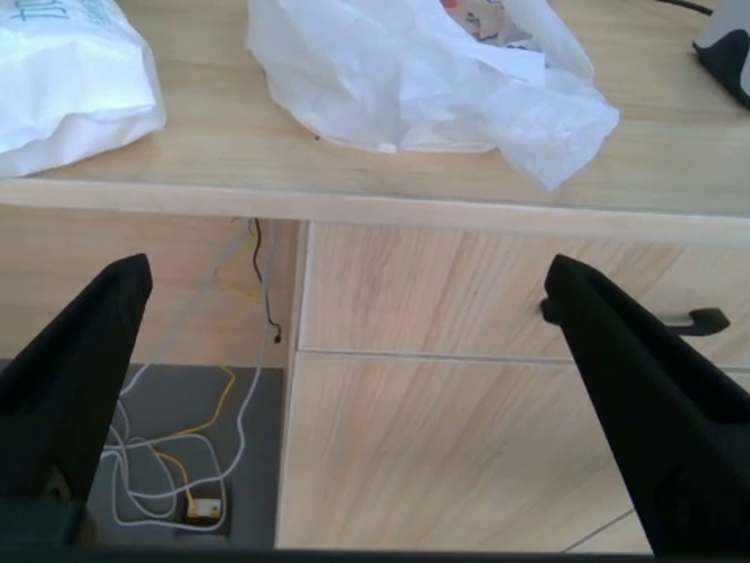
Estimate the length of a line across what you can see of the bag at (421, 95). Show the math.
Physical size ~ 18.9 cm
Endpoints: (271, 95), (602, 95)
Size in pixels = 602 - 271 = 331 px
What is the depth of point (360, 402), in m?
0.44
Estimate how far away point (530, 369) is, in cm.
40.1
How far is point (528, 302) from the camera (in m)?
0.35
